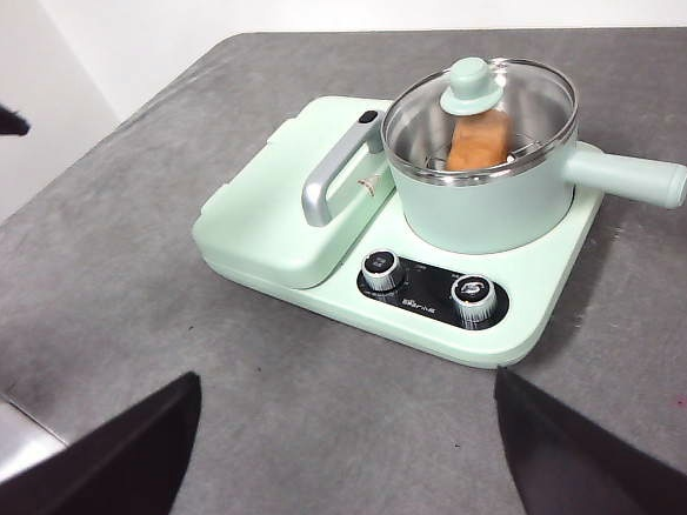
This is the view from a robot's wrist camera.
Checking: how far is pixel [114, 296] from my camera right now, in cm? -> about 64.2 centimetres
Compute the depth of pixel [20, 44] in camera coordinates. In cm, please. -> about 131.4 centimetres
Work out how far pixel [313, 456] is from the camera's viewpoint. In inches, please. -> about 17.0 inches
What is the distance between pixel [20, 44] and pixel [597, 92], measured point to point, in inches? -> about 52.3 inches
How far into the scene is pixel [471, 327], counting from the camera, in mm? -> about 407 millimetres
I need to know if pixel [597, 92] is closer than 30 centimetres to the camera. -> no
